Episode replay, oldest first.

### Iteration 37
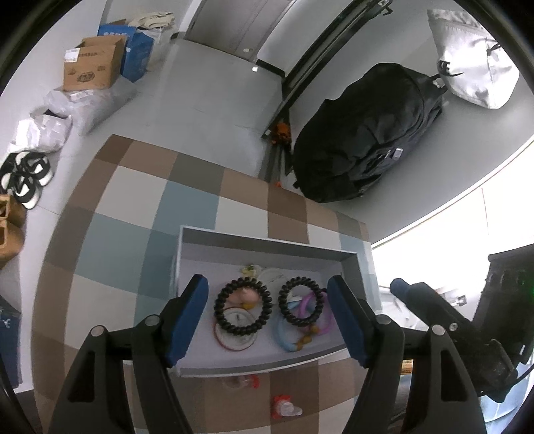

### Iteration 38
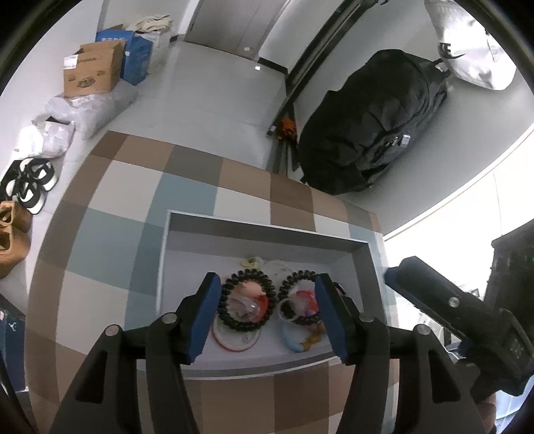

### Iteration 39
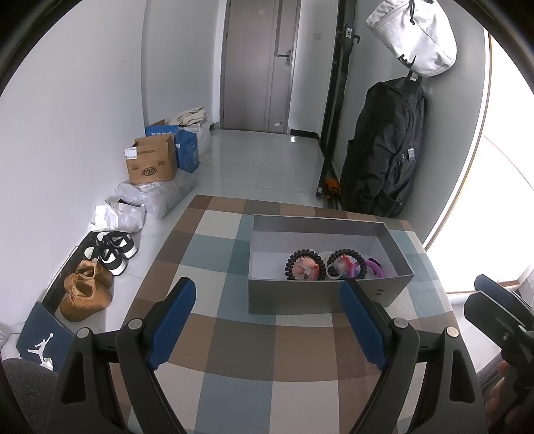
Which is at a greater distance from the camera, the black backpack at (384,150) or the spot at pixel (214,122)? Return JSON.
{"estimate": "spot at pixel (214,122)"}
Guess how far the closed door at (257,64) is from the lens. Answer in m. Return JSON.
{"estimate_m": 1.785}
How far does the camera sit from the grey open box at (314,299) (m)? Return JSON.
{"estimate_m": 0.188}
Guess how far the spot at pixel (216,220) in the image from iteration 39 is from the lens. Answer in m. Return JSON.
{"estimate_m": 0.323}
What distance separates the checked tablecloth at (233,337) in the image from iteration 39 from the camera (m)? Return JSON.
{"estimate_m": 0.184}
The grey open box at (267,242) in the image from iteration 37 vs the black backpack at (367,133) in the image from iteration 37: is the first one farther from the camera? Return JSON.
{"estimate": false}
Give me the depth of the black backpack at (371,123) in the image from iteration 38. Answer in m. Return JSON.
{"estimate_m": 0.338}
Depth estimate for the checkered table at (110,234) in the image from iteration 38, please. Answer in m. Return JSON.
{"estimate_m": 0.140}
